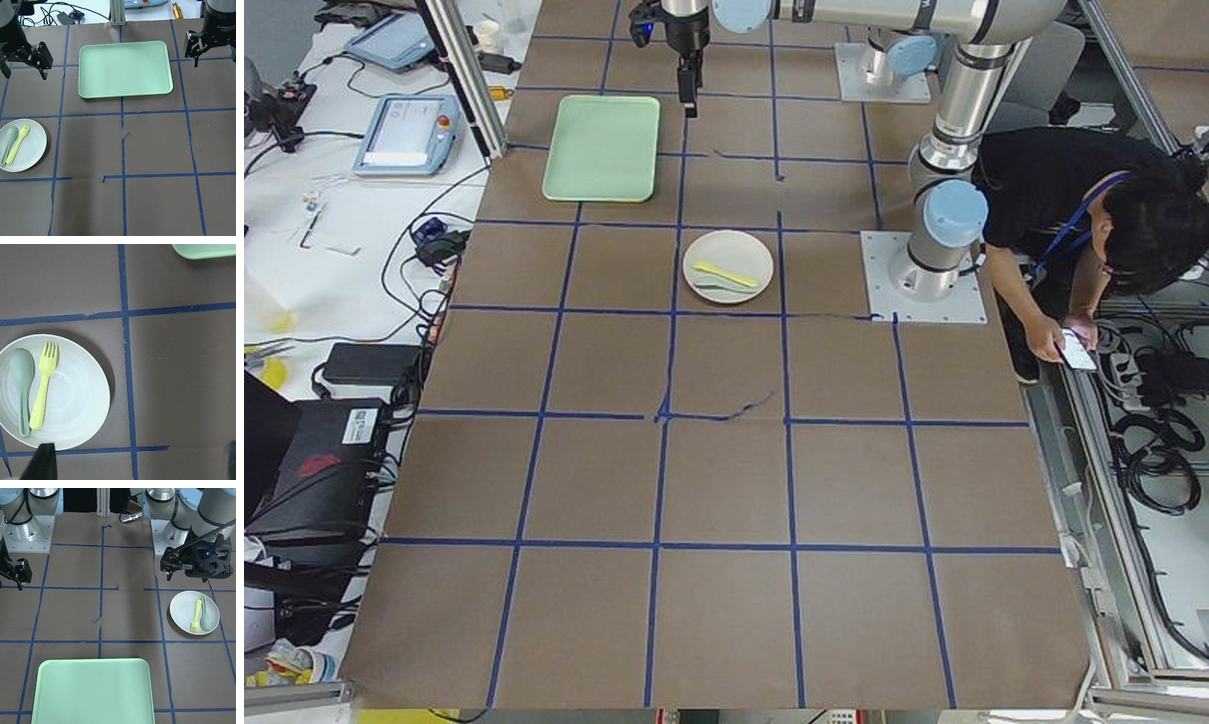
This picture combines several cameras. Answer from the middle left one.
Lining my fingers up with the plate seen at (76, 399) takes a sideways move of 94mm left.
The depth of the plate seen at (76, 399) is 485mm.
